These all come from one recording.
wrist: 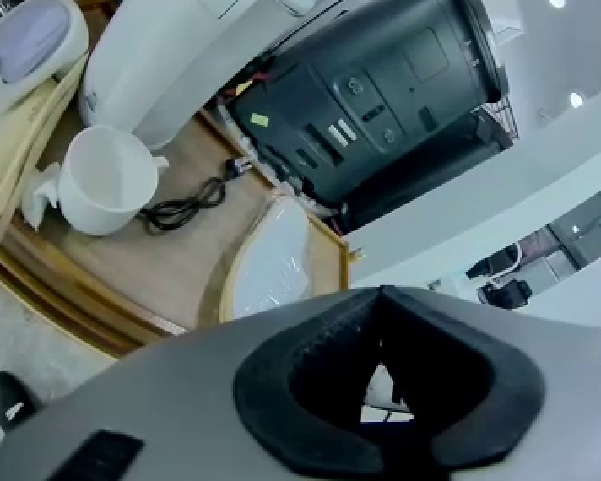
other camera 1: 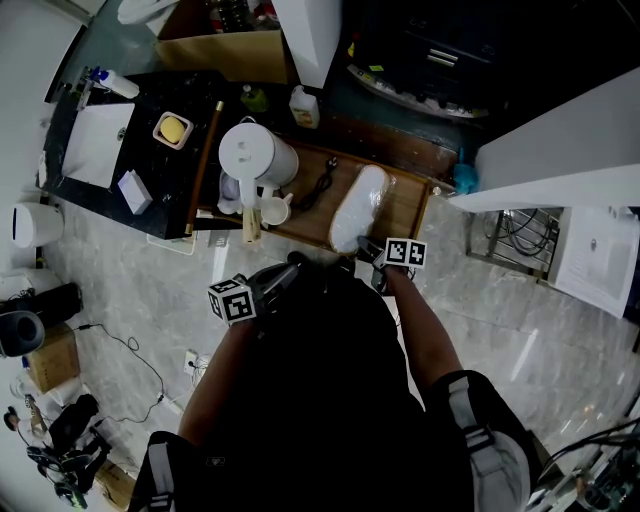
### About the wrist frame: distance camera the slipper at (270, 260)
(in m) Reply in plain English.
0.404 metres or so.

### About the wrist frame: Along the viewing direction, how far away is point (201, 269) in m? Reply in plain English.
The depth is 0.328 metres.

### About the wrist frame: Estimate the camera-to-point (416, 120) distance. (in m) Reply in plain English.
It's about 0.763 metres away.

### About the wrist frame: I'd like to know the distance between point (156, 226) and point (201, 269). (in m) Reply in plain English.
About 0.072 metres apart.

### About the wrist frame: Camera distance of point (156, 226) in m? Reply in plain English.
Its depth is about 0.294 metres.

